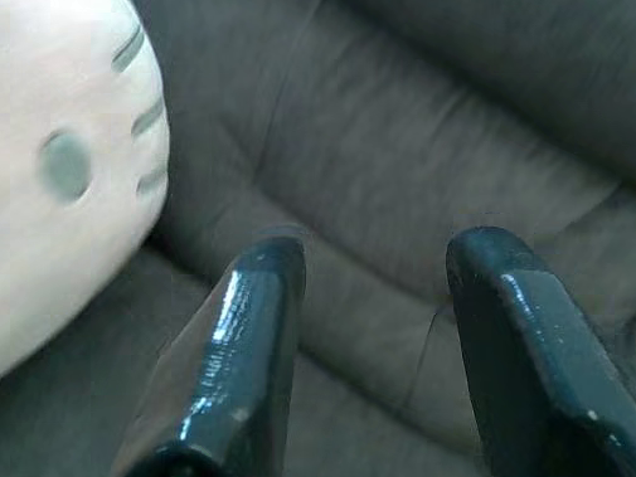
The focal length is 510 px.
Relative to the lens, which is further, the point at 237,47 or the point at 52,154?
the point at 237,47

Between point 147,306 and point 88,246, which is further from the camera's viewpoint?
point 147,306

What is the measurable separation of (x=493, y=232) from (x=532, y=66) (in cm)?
36.2

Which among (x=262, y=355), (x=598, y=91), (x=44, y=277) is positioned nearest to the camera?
(x=262, y=355)

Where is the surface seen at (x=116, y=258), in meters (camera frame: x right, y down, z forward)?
(-0.123, 0.012, 0.314)

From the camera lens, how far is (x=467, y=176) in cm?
44.7

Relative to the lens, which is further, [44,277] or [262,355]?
[44,277]

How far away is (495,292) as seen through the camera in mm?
73

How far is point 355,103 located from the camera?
45.0 centimetres

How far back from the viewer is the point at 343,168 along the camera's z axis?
0.463 m

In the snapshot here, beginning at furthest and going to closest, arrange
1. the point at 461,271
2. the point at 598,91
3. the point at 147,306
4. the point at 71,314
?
the point at 147,306
the point at 598,91
the point at 71,314
the point at 461,271

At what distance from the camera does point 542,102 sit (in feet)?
1.357

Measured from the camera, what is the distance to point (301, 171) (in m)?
0.473

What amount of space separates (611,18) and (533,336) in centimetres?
39.5

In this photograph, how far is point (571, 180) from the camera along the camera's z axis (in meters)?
0.439

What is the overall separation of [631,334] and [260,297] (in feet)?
1.653

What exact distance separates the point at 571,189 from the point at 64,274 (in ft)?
1.315

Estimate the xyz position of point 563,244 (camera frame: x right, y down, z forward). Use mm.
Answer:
(221, 5, 451)

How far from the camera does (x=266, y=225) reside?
0.498 meters

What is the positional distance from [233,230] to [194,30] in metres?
0.192

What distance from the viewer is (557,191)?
0.442 m

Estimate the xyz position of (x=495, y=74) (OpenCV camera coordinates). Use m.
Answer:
(0.150, -0.139, 0.417)

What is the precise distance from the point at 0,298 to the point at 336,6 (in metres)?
0.349
